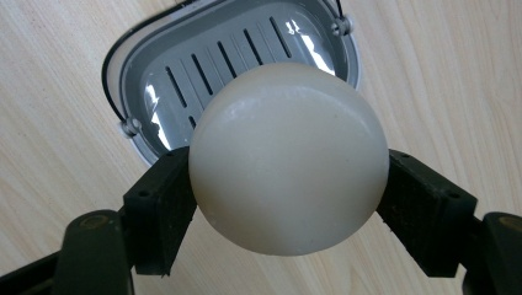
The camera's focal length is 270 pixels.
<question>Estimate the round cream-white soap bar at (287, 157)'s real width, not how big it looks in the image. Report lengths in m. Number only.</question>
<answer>0.06</answer>
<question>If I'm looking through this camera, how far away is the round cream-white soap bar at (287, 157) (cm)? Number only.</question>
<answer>8</answer>
